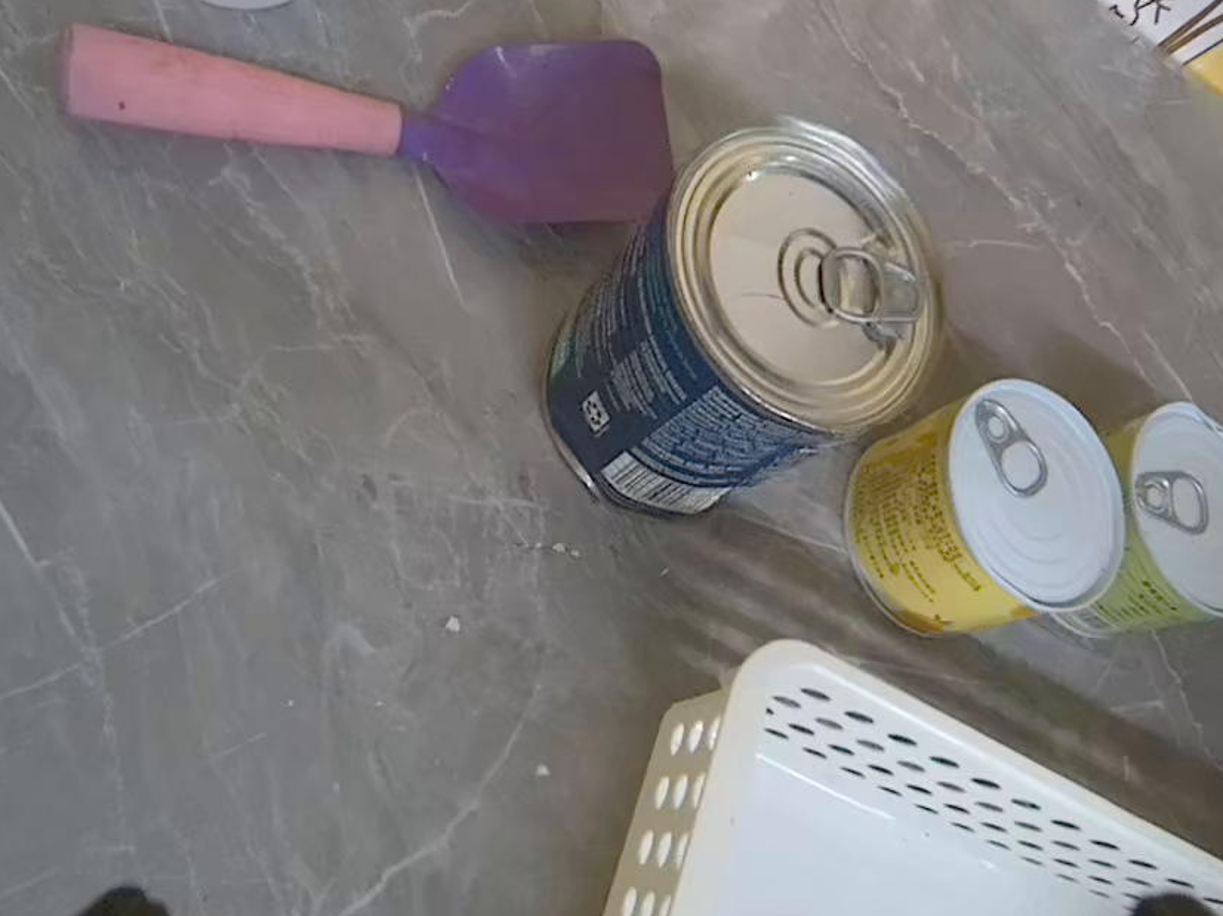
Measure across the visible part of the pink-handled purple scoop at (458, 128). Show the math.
True span ≈ 19.5 cm
Endpoints: (79, 118), (668, 134)
Span in the image = √((668 - 79)² + (134 - 118)²) = 589 px
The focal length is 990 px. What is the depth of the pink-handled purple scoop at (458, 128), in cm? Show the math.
Depth = focal length × true span / span in the image = 990 × 19.5 / 589 = 32.8 cm
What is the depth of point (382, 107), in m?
0.336
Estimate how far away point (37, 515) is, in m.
0.276
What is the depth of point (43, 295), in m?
0.293
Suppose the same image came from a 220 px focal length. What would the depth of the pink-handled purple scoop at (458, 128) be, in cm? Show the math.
Depth = focal length × true span / span in the image = 220 × 19.5 / 589 = 7.3 cm
